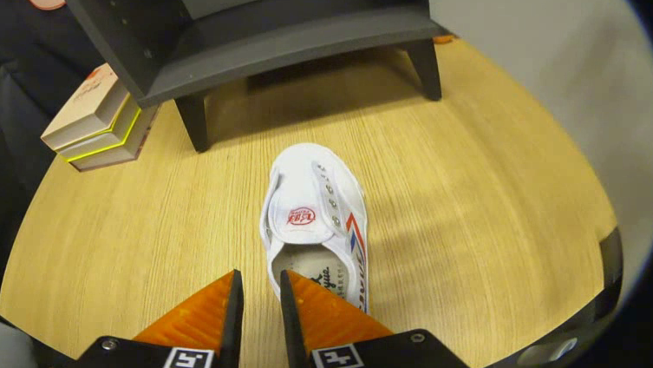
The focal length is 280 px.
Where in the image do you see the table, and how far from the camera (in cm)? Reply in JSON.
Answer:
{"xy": [473, 209], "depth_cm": 25.9}

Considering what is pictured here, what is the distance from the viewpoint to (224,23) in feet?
1.16

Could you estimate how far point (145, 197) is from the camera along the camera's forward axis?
1.072 ft

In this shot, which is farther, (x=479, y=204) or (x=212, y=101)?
(x=212, y=101)

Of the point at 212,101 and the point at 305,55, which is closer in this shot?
the point at 305,55

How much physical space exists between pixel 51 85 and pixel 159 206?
2.549ft

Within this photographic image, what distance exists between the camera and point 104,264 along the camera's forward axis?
0.27 metres

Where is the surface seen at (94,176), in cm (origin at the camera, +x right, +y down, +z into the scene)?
(-39.4, -0.6, 37.2)

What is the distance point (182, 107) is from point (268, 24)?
0.17 meters

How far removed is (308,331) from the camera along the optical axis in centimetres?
9.1

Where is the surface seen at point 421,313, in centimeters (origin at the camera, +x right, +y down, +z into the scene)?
(8.8, 12.5, 21.0)

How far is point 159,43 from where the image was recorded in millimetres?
285

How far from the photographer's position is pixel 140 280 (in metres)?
0.25

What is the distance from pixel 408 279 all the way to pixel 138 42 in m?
0.40

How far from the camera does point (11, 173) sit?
48.2 cm

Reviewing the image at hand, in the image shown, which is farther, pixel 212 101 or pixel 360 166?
pixel 212 101

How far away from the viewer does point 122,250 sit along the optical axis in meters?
0.28

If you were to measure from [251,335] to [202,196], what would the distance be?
0.19 m
